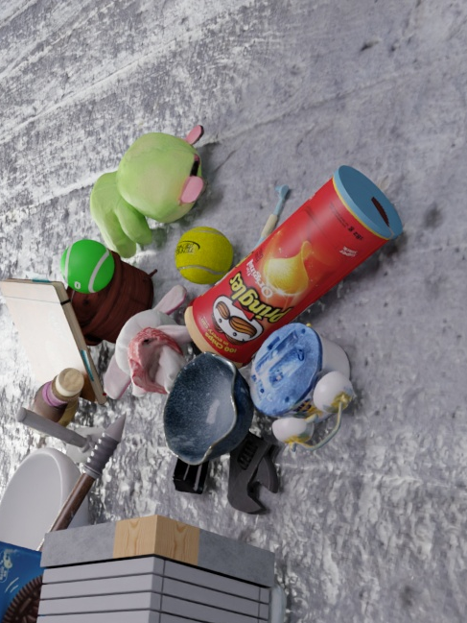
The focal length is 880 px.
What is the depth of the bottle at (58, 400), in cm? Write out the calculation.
Edge pixels: (70, 367), (48, 420)
True size across the view ≈ 7.3 cm
Size in the image = √((70 - 48)² + (420 - 367)²) = 57 px
Distance = focal length × true size / size in the image = 880 × 7.3 / 57 = 112.7 cm
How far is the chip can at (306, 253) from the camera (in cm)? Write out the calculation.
Edge pixels: (201, 351), (380, 189)
True size across the view ≈ 23.1 cm
Size in the image = √((380 - 201)² + (351 - 189)²) = 241 px
Distance = focal length × true size / size in the image = 880 × 23.1 / 241 = 84.3 cm
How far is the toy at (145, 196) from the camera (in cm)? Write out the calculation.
Edge pixels: (204, 130), (100, 234)
True size across the view ≈ 19.1 cm
Size in the image = √((204 - 100)² + (234 - 130)²) = 147 px
Distance = focal length × true size / size in the image = 880 × 19.1 / 147 = 114.3 cm
